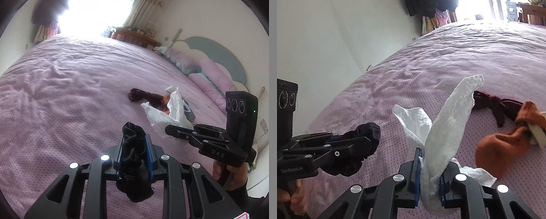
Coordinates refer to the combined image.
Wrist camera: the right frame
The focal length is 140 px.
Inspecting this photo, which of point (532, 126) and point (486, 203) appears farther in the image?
point (532, 126)

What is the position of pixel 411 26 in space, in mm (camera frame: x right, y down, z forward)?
(-31, -1275, 1846)

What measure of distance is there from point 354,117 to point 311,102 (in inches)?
43.52

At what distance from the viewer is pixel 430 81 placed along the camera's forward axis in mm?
311

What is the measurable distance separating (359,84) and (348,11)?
122.3cm

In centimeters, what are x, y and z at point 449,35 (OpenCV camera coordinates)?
(18.8, -39.2, 63.8)

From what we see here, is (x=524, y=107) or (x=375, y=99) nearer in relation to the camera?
(x=524, y=107)

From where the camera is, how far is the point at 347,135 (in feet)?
0.52

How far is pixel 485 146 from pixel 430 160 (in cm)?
6.1

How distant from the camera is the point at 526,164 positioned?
0.348 ft

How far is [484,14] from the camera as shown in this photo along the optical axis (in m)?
1.78

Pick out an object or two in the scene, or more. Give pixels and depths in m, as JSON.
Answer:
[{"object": "rust-orange sock", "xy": [501, 148], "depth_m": 0.102}, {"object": "dark maroon sock", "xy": [497, 106], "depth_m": 0.166}, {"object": "crumpled white paper towel", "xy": [446, 128], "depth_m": 0.095}]

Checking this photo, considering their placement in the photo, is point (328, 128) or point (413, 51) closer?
point (328, 128)

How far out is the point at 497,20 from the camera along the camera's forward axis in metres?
0.91

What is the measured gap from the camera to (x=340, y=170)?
0.13 metres

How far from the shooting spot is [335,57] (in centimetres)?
114.5

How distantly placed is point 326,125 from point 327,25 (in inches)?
47.94

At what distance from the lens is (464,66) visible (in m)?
0.32
